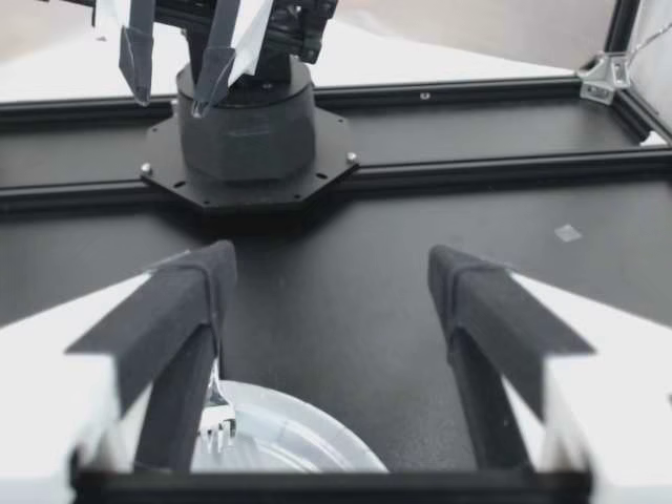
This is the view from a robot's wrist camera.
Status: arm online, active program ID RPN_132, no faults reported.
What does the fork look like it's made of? Shiny metal or metallic-looking plastic
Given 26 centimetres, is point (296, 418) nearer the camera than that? no
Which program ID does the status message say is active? The active program ID is RPN_132.
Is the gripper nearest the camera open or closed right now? The gripper is open.
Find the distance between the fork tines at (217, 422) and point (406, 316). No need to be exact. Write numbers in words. seventeen centimetres
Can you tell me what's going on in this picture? A gripper's two dark-tipped fingers are held over a black work surface with a fork and a pale round plate on it, while another robot arm stands on a black base in the background.
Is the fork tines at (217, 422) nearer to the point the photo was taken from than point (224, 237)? yes
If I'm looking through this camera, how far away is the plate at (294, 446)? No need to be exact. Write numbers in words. thirty-nine centimetres
